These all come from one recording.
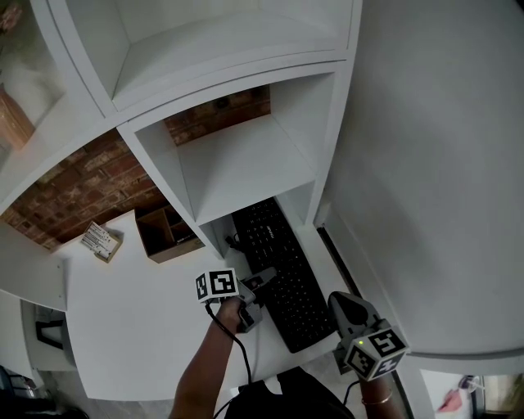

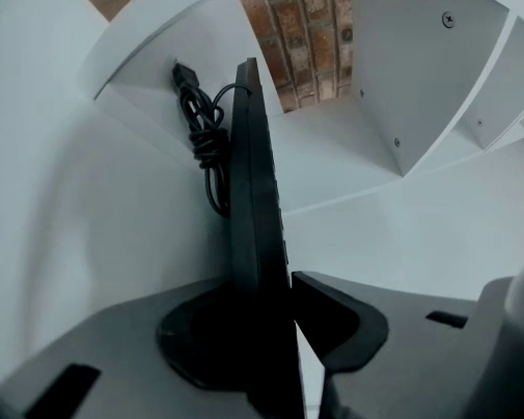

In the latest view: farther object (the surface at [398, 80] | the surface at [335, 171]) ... surface at [335, 171]
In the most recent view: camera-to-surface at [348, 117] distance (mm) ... 257
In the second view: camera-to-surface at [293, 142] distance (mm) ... 288
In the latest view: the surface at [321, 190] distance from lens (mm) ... 247
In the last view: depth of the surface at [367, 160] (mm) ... 228
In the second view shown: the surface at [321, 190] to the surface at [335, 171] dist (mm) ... 42
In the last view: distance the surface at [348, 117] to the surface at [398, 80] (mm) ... 135
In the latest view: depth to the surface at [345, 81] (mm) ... 307
